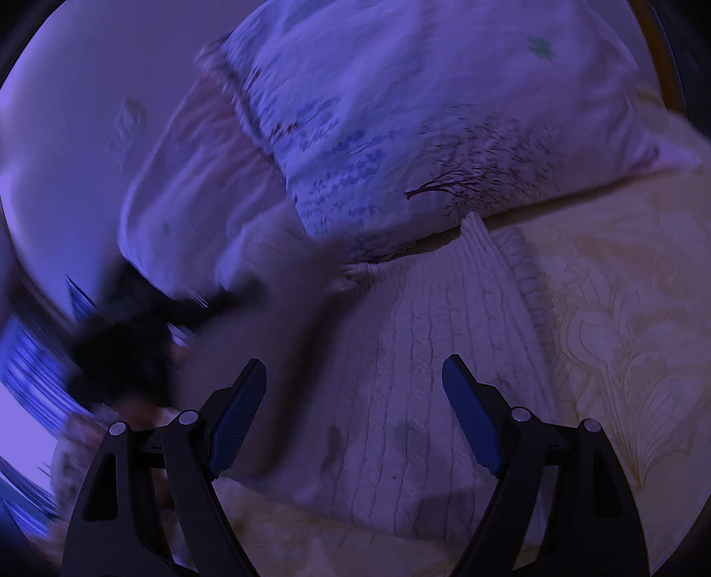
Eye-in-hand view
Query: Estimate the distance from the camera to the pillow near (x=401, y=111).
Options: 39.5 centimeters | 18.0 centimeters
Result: 18.0 centimeters
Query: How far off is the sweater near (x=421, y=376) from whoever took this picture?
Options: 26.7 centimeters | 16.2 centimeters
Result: 16.2 centimeters
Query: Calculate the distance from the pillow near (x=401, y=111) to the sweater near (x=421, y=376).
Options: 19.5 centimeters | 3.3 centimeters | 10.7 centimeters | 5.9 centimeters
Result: 19.5 centimeters
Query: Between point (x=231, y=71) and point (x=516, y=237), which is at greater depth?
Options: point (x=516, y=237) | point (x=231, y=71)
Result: point (x=231, y=71)
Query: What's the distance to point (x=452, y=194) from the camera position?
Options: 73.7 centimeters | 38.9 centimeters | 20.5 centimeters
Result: 20.5 centimeters
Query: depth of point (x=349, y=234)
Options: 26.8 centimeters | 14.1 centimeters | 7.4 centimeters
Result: 26.8 centimeters
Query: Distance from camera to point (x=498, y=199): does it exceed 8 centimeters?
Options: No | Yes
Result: Yes
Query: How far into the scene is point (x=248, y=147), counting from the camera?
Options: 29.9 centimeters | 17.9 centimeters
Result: 29.9 centimeters
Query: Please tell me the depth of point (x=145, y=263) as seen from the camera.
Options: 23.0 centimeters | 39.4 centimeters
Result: 39.4 centimeters
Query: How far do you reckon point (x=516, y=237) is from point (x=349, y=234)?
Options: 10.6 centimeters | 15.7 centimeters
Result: 15.7 centimeters
